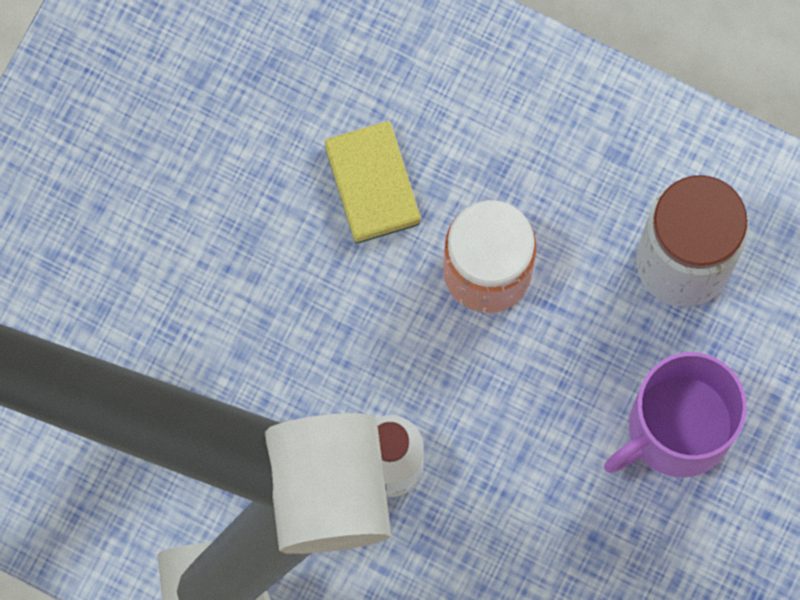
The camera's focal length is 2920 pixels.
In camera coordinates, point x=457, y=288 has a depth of 2.35 m.
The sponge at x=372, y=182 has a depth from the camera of 2.40 m.
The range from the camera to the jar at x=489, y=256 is 2.30 m.
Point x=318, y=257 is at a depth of 2.41 m.
